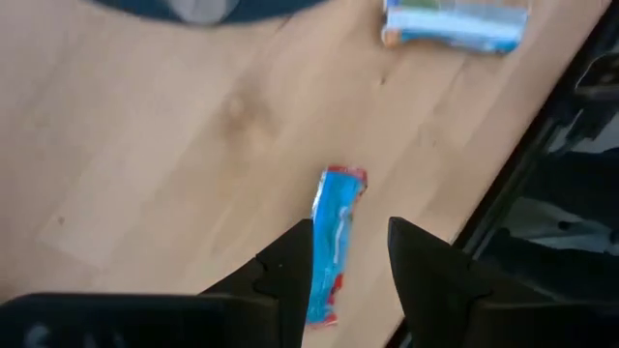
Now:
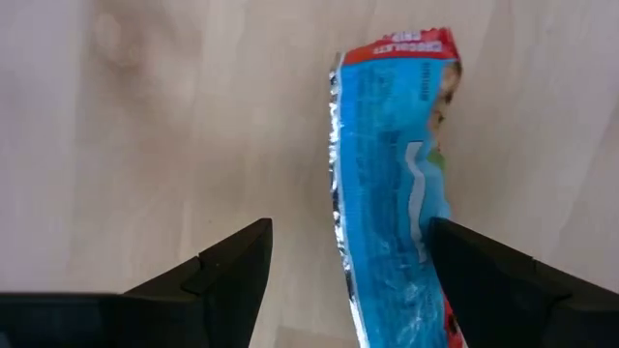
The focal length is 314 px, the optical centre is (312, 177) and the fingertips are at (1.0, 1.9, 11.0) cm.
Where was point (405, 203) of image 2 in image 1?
[335, 232]
